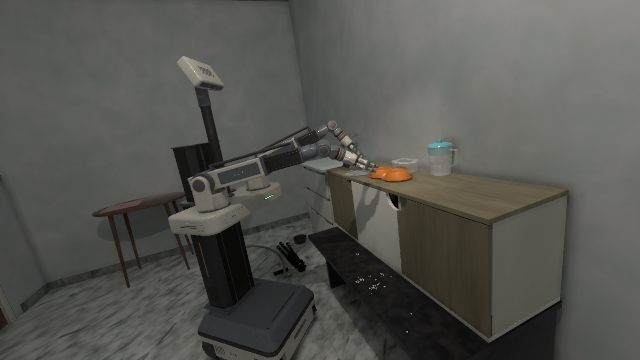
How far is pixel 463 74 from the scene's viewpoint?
1110 mm

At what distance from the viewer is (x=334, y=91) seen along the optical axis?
232.5 cm

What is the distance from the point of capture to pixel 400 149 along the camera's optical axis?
162.1 centimetres

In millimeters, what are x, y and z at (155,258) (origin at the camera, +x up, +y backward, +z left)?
(-900, -2848, 1886)

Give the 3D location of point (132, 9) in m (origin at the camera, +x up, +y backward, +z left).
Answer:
(1.683, -2.451, 1.851)

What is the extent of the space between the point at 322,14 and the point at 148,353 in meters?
2.875

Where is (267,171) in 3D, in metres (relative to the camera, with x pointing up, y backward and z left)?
(0.038, -1.106, 0.234)

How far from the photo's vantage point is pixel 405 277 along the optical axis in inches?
46.18

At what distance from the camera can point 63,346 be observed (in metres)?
1.735

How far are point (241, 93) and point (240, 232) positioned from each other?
1.975 m

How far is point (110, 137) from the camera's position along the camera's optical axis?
2542 millimetres

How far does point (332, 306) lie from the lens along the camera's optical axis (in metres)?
1.727

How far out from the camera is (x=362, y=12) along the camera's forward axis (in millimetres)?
1685

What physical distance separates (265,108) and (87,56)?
1.726m

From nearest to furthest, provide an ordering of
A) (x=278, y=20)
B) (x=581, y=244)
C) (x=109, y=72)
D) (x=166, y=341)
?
(x=581, y=244) → (x=166, y=341) → (x=109, y=72) → (x=278, y=20)

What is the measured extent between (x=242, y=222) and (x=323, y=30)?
233.2 centimetres

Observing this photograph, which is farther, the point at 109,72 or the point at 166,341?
the point at 109,72

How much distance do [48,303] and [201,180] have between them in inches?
102.84

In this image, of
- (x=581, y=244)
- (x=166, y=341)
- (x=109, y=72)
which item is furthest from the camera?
(x=109, y=72)

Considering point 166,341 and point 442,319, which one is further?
point 166,341

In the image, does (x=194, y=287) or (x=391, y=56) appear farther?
(x=194, y=287)

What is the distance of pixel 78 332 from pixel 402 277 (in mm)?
2391

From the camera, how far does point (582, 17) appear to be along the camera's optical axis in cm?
73.0
